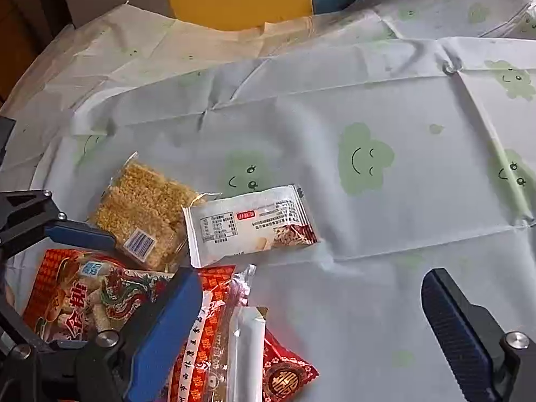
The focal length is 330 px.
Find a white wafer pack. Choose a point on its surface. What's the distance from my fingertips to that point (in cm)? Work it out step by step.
Where the fingertips would meet: at (313, 270), depth ~ 12.9 cm
White wafer pack: at (253, 222), depth ~ 22.7 cm
Forward = object depth - fingertip depth = 22.7 - 12.9 = 9.8 cm
Right of the fingertips ~ -4.1 cm
Down from the fingertips ~ -0.6 cm
Straight-line distance = sqrt(forward**2 + right**2 + down**2) = sqrt(9.8**2 + (-4.1)**2 + (-0.6)**2) = 10.6 cm
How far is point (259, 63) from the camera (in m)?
0.357
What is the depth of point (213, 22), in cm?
80.5
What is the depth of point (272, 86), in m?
0.329
